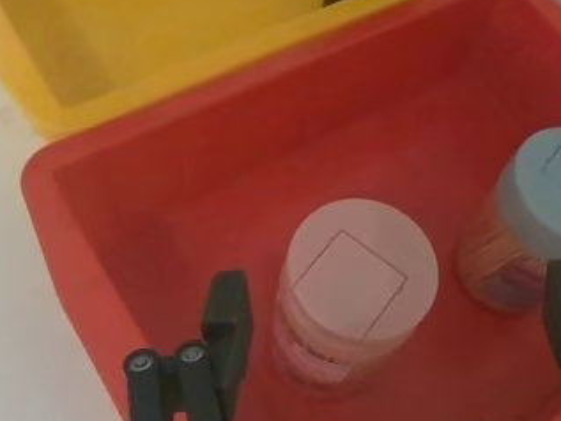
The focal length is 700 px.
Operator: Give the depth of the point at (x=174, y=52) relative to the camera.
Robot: The point at (x=174, y=52) is at a depth of 35.5 cm.
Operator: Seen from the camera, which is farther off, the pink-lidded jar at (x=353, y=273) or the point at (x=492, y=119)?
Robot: Out of the pink-lidded jar at (x=353, y=273) and the point at (x=492, y=119), the one further from the camera is the point at (x=492, y=119).
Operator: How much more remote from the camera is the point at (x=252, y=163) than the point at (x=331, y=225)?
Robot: The distance from the camera to the point at (x=252, y=163) exceeds that to the point at (x=331, y=225) by 9.1 cm.
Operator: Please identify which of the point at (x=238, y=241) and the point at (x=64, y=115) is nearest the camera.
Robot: Of the two, the point at (x=238, y=241) and the point at (x=64, y=115), the one nearest the camera is the point at (x=64, y=115).
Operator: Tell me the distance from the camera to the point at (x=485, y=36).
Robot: The range from the camera to the point at (x=485, y=36) is 33.7 cm.
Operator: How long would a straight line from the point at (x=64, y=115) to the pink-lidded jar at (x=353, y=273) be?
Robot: Measured point to point, the point at (x=64, y=115) and the pink-lidded jar at (x=353, y=273) are 11.7 cm apart.
